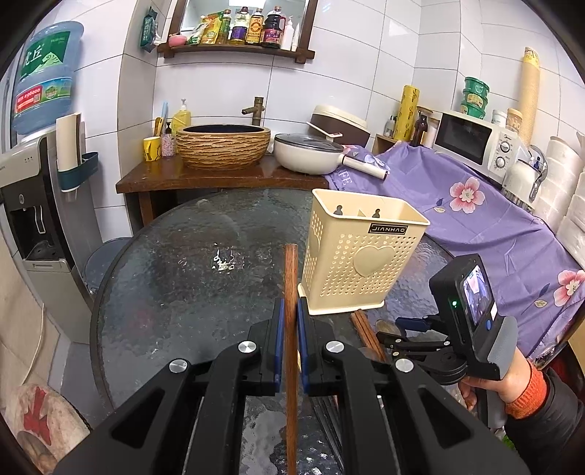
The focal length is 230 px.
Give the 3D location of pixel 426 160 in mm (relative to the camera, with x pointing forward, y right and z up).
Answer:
(874, 641, 411)

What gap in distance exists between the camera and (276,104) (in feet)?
3.271

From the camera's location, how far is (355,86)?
3.303 ft

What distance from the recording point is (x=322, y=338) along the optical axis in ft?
0.283

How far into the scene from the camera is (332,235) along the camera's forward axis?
227 millimetres

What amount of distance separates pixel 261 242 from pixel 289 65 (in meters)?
1.019

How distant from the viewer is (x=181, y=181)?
2.197 ft

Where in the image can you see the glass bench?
(175, 285)

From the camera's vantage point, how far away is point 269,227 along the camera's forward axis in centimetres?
48.5

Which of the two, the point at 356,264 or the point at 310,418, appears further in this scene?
the point at 356,264

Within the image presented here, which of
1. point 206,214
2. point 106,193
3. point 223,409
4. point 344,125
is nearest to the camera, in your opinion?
point 223,409

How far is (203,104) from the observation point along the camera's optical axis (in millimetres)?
893

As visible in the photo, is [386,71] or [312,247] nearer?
[312,247]

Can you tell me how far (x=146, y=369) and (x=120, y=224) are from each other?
0.808 meters

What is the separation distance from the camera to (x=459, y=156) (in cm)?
77.0

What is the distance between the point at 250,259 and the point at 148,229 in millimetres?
246

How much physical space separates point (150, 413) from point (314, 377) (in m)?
0.058

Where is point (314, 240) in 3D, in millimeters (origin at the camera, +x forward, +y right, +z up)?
(262, 27, 6)
